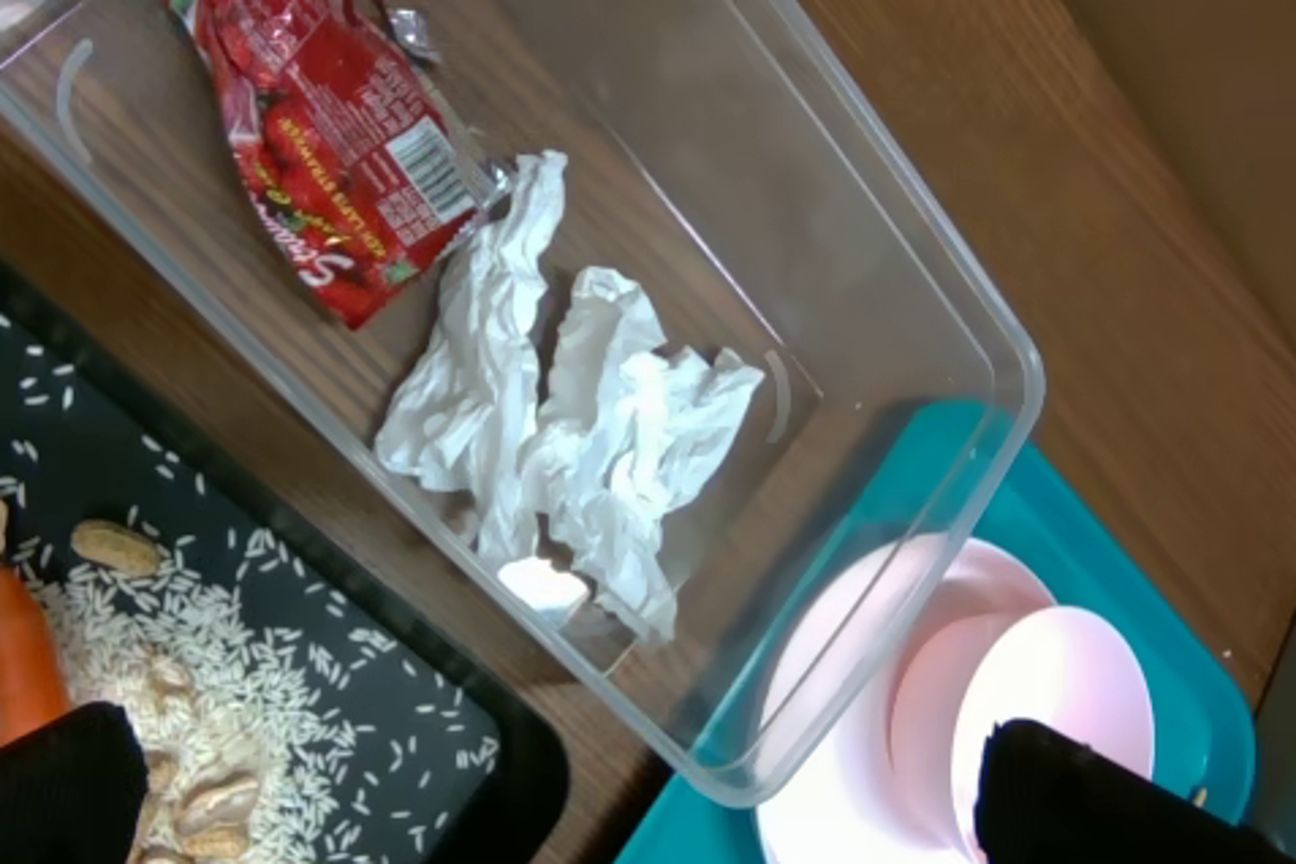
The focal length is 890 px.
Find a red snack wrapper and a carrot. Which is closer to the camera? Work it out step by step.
Red snack wrapper: pixel (346, 156), depth ~ 28.1 cm
Carrot: pixel (25, 683), depth ~ 24.4 cm
Compare the depths: 24.4 < 28.1
Closer: carrot
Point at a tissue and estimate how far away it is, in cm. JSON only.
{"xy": [460, 422], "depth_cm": 29.7}
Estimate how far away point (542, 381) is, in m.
0.325
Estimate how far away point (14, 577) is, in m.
0.254
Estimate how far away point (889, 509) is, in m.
0.387
